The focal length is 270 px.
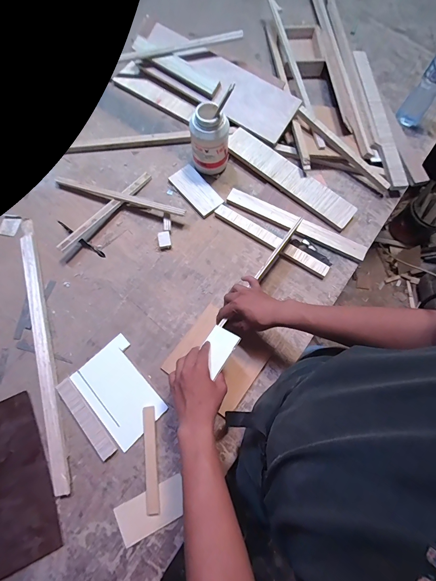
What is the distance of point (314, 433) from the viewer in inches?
10.77

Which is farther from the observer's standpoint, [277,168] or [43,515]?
[277,168]

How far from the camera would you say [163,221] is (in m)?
0.73

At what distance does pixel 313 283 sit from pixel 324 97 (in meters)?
0.68

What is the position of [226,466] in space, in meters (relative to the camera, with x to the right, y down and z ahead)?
(0.018, 0.361, 0.565)

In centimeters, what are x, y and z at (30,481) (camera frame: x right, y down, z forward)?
(-37.9, 38.6, 55.4)

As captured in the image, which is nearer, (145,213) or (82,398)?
(82,398)

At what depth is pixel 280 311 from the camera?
1.667 feet

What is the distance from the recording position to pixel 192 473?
366 mm

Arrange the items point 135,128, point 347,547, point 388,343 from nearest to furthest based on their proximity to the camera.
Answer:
point 347,547, point 388,343, point 135,128

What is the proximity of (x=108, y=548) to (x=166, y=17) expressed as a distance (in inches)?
60.69

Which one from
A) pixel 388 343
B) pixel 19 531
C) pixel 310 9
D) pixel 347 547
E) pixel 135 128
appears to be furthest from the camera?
pixel 310 9

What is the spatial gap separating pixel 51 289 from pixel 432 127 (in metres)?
1.18

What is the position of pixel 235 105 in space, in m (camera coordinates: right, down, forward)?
(0.051, -0.546, 0.811)

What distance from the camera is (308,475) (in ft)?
0.83

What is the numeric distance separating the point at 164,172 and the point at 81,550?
0.88m

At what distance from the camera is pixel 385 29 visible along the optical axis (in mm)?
1045

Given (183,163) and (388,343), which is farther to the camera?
(183,163)

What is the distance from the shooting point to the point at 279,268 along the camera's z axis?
0.70 m

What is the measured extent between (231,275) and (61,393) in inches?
18.34

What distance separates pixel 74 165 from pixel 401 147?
96.1cm

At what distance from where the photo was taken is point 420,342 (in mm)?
367

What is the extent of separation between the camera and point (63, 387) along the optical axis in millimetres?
597
